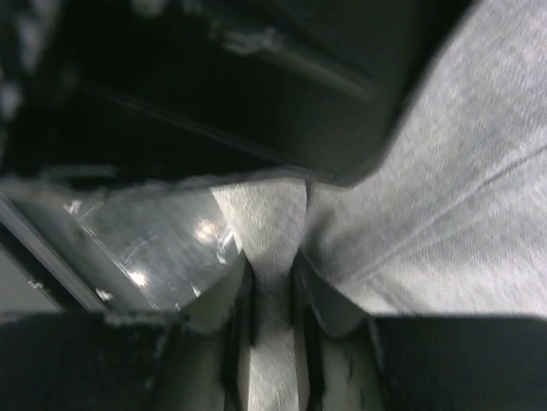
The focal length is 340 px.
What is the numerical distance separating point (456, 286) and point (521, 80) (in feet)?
0.27

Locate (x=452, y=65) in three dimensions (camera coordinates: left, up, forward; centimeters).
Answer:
(-6.4, 5.2, 12.0)

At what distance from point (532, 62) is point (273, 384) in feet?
0.51

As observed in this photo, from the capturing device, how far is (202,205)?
149mm

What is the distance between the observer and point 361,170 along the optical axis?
3.49 inches

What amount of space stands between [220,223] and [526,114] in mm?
129

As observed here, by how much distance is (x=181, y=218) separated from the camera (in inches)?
6.00

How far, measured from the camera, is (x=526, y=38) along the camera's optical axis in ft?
0.38

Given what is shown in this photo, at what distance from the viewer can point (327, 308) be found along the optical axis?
8.0cm

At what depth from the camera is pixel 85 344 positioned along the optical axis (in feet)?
0.10

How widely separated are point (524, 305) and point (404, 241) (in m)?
0.06

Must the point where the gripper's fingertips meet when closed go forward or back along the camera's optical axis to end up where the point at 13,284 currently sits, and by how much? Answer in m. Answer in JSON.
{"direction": "forward", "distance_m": 0.021}

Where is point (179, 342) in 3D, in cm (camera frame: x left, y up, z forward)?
(1.1, -1.6, 3.9)

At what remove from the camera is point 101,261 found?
164 mm

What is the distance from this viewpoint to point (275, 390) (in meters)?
0.14

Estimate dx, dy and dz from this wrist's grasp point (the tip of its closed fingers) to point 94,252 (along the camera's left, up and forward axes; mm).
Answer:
(88, -2, 13)

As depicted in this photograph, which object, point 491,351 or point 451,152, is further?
point 451,152

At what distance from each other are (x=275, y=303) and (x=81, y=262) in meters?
0.11

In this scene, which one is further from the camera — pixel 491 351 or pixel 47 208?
pixel 47 208

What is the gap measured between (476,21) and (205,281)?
6.00 inches

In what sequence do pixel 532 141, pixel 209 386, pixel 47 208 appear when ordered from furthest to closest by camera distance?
pixel 47 208 → pixel 532 141 → pixel 209 386

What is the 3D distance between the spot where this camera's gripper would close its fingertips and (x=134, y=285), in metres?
0.07

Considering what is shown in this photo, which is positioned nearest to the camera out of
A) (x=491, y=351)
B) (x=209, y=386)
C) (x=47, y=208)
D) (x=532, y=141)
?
(x=491, y=351)

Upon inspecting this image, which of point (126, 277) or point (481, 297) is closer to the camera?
point (481, 297)

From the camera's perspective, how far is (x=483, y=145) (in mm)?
127

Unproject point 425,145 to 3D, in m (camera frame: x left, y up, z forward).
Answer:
(-0.057, 0.024, 0.128)

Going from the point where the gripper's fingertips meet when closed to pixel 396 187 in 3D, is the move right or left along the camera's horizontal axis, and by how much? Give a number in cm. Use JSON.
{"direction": "right", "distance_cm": 4.8}
